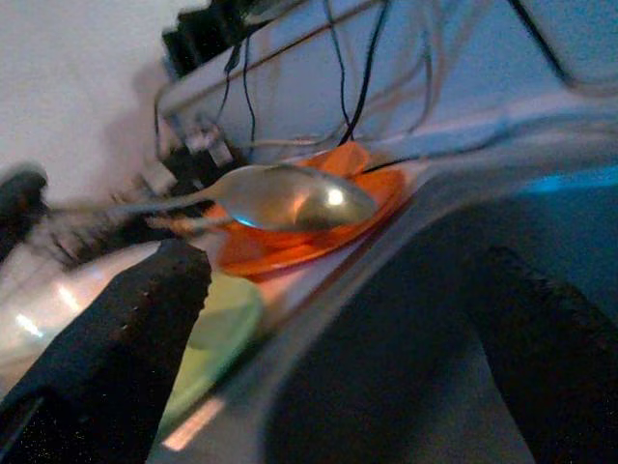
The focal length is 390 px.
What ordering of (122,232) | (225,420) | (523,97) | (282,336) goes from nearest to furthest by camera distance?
(225,420) < (282,336) < (523,97) < (122,232)

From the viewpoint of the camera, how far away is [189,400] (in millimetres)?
223

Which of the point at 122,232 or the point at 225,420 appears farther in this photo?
the point at 122,232

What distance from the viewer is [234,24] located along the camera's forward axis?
0.667 m

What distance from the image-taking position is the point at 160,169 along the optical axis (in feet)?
2.322

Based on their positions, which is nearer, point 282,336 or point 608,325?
point 608,325

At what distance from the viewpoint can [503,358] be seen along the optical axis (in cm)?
8.2

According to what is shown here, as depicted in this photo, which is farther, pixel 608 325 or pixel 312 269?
pixel 312 269

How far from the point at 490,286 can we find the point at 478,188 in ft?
0.995

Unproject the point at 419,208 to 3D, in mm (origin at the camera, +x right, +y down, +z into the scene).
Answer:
(106, -19, 369)

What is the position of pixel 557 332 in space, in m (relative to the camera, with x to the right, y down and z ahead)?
(0.044, 0.018, 0.068)

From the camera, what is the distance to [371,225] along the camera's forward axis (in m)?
0.360

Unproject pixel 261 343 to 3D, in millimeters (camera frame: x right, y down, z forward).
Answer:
(-33, 79, 264)

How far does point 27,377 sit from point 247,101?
640 mm

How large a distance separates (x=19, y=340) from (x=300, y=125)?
1.437ft

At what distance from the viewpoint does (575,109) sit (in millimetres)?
362

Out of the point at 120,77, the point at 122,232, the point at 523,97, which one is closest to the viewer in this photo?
the point at 523,97

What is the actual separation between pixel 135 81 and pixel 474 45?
27.32 inches

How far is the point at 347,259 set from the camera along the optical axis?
33.5cm

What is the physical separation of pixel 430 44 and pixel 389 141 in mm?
134

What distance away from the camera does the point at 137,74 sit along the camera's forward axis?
81.5 cm

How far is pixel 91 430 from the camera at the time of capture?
57 mm

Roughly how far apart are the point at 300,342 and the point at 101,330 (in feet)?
0.664
